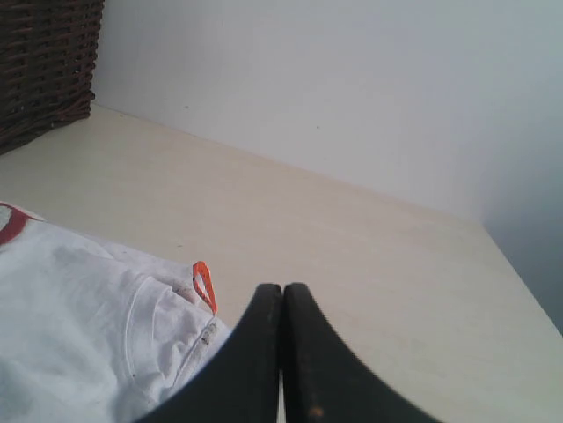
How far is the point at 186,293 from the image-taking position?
394mm

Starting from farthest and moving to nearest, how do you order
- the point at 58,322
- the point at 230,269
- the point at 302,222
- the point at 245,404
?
the point at 302,222 > the point at 230,269 > the point at 58,322 > the point at 245,404

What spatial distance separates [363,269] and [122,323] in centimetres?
29.8

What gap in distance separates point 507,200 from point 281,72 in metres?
0.440

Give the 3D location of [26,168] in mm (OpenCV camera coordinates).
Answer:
(-284, -29, 491)

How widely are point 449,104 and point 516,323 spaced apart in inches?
12.82

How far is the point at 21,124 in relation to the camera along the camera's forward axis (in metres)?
0.513

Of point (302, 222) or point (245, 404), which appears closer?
point (245, 404)

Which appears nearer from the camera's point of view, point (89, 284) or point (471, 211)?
point (89, 284)

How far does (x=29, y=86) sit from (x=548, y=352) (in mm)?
671

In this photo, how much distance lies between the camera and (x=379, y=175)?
738mm

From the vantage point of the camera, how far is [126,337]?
325 millimetres

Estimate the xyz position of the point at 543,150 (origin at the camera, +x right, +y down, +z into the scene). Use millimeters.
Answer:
(417, -70, 695)

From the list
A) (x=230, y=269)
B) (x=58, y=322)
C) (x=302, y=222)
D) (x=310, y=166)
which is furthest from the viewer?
(x=310, y=166)

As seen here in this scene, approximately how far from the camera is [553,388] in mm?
450

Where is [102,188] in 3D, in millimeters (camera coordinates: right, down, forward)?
(-206, -7, 505)

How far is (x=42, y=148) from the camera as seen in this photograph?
53.9 centimetres

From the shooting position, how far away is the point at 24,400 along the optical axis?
263mm

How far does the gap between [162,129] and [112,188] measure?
0.218 metres

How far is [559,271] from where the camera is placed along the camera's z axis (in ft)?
2.666

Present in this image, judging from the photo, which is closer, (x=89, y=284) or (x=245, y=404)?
(x=245, y=404)

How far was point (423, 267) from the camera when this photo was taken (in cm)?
58.3

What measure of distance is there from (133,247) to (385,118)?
438 mm
